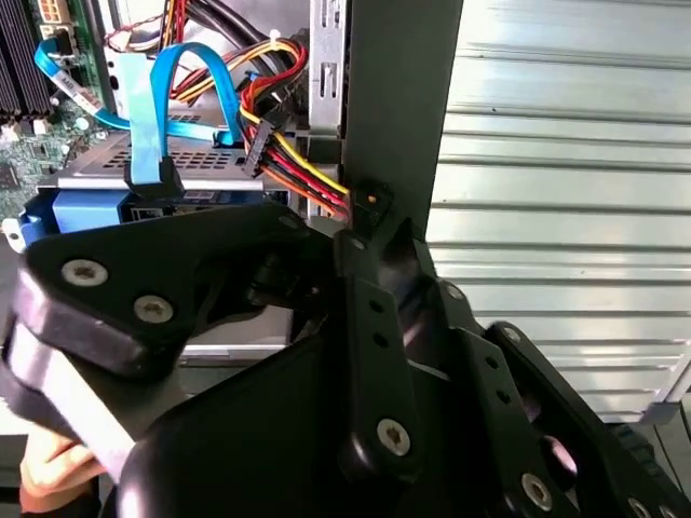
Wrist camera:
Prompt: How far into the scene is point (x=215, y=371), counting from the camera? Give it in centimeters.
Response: Around 21 cm.

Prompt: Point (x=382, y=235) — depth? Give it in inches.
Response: Around 6 in.

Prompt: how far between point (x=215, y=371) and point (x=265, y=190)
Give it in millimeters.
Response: Around 93 mm.

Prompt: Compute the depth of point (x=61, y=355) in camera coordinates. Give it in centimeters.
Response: Around 7 cm.

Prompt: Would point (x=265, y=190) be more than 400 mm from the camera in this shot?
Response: No.

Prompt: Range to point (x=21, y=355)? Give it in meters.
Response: Around 0.07 m.

